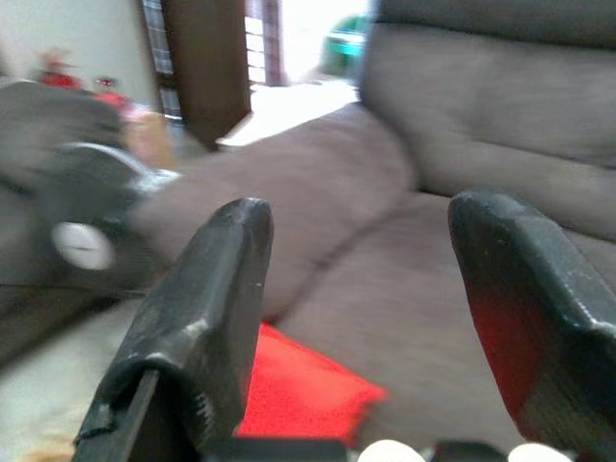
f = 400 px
how much behind the pillow seen at <302, 395> is the surface at <82, 226>
(Unit: cm)
Answer:
around 28 centimetres
What's the straight distance from the surface at <162, 185> over to the surface at <78, 247>? (Unit: cm)
Answer:
around 27 centimetres
How far from the surface at <536, 278> is the pillow seen at <302, 395>? (Unit: cm)
Answer:
around 43 centimetres
Relative to the camera, is the surface at <345, 143> farther off than the surface at <162, 185>?
Answer:
yes
How far are the surface at <345, 143> and the surface at <84, 161> from each other? (Unit: cm)
Answer:
around 50 centimetres
